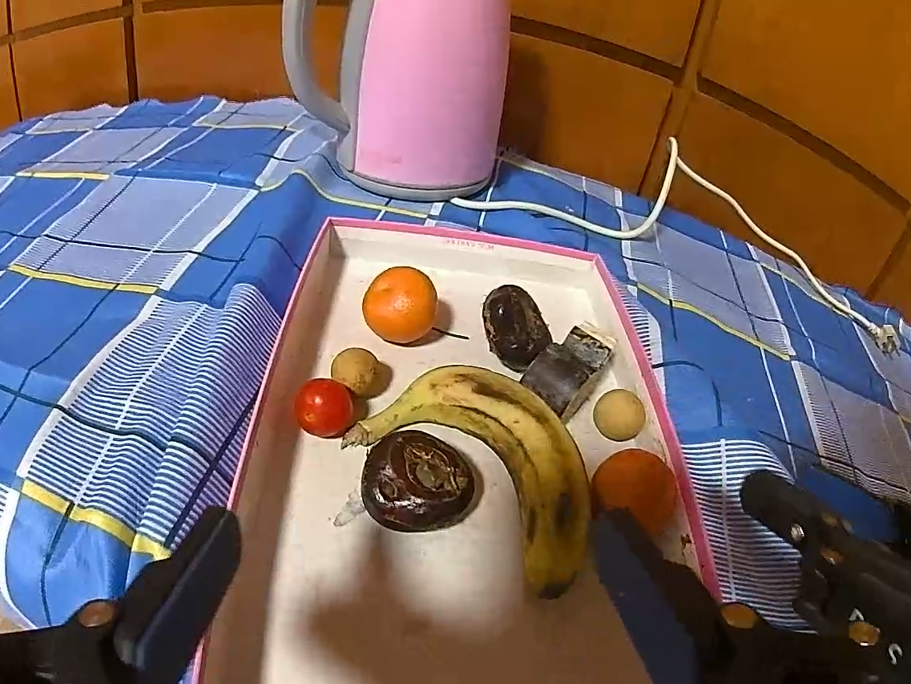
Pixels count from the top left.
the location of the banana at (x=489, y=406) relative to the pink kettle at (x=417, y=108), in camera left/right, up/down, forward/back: 3.1 cm to the right, 21.8 cm down and 12.4 cm back
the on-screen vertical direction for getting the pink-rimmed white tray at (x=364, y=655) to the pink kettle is up
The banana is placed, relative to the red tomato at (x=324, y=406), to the right in this shot.
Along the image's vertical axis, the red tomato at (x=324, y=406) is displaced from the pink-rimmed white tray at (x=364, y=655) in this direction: up.
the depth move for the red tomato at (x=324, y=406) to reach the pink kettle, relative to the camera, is farther
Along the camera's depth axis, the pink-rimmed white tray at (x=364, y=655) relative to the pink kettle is closer.
